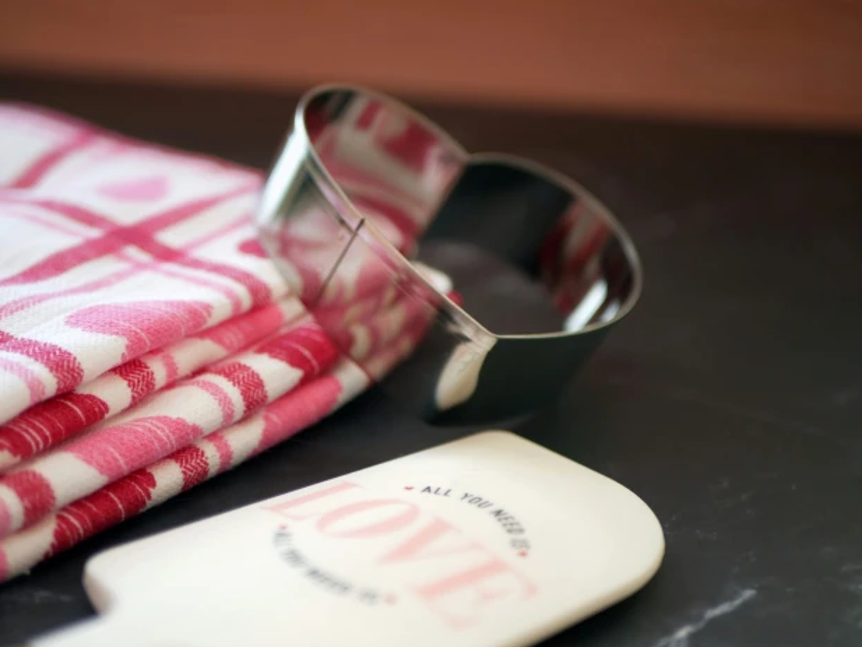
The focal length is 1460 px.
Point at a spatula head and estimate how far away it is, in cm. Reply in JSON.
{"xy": [375, 583], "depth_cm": 20.0}
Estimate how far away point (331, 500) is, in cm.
21.7
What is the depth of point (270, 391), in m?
0.24
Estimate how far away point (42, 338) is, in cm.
22.0
